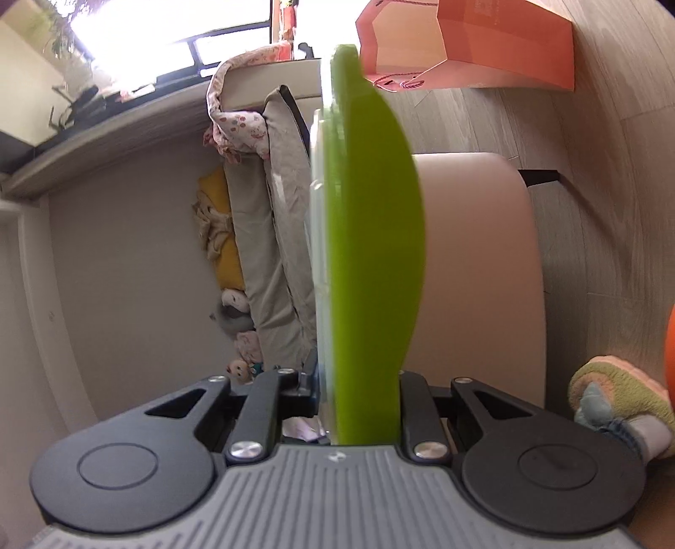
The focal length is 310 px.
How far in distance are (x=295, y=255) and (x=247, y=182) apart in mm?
786

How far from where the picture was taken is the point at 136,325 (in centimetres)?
194.1

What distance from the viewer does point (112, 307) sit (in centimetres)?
189.2

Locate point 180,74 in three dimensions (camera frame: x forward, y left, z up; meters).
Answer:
(2.449, 1.653, 2.236)

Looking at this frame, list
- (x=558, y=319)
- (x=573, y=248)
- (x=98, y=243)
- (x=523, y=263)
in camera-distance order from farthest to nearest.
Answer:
(x=98, y=243), (x=558, y=319), (x=573, y=248), (x=523, y=263)

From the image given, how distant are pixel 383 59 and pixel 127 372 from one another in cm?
248.6

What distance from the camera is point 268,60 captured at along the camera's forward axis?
1132 mm

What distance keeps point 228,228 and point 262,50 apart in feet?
3.478

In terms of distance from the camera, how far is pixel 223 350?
207.2 cm

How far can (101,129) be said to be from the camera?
50.68 inches

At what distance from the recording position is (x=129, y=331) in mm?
1935

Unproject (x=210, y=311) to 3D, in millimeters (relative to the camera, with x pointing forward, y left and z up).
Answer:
(2030, 867, -163)

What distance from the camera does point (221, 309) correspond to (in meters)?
2.017

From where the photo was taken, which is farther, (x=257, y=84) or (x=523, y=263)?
(x=257, y=84)

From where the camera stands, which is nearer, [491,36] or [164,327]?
[491,36]

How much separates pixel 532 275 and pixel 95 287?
8.371 ft

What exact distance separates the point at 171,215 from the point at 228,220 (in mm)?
490

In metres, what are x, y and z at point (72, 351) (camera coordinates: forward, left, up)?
(1.837, 2.146, -0.522)

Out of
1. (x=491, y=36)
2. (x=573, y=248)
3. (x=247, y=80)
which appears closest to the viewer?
(x=491, y=36)

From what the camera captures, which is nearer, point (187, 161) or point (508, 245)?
point (508, 245)

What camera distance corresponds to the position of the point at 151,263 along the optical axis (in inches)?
75.76

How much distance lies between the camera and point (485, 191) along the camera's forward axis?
0.396 m

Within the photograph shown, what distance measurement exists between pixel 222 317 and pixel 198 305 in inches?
7.61
